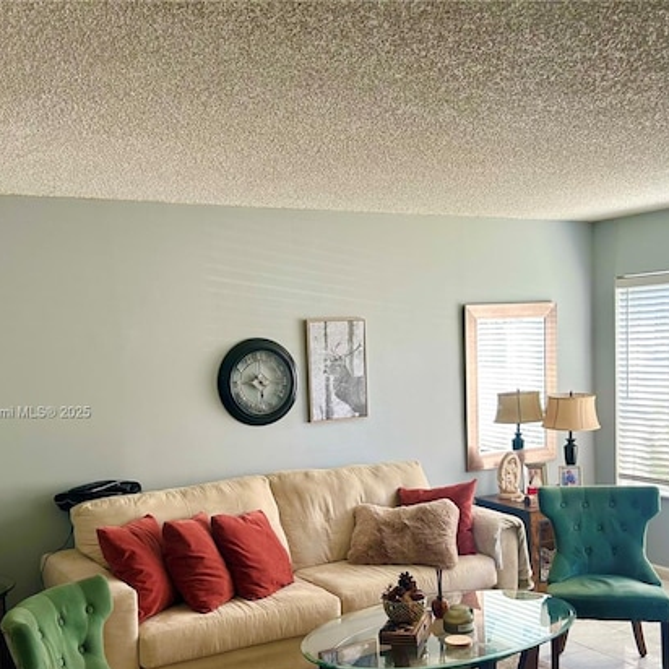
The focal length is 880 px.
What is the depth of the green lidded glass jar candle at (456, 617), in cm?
352.0
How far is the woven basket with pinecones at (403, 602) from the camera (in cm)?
345.3
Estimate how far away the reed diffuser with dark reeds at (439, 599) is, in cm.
363.7
